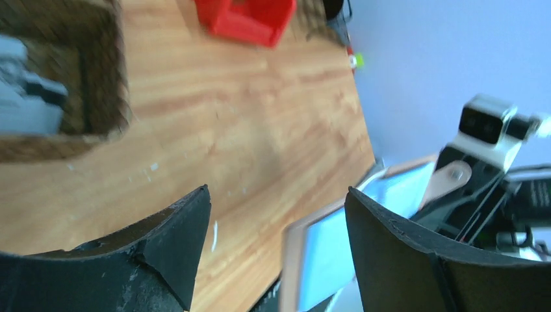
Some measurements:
Which object lies further away from the lens, the blurred pale grey card @ (x=27, y=101) or the spot at pixel (x=183, y=227)? Return JSON.
Answer: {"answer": "blurred pale grey card @ (x=27, y=101)"}
Can you see whether the spot at pixel (x=51, y=190) or the spot at pixel (x=469, y=145) is farther from the camera? Return JSON.
Answer: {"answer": "spot at pixel (x=469, y=145)"}
What's the straight distance from the blurred pale grey card @ (x=27, y=101) over to the spot at pixel (x=197, y=31)? Measure in m. Return JSON.
Answer: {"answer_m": 0.197}
does the spot at pixel (x=197, y=31) sit closer to the lens than the spot at pixel (x=140, y=60) does
Return JSON.
Answer: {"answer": false}
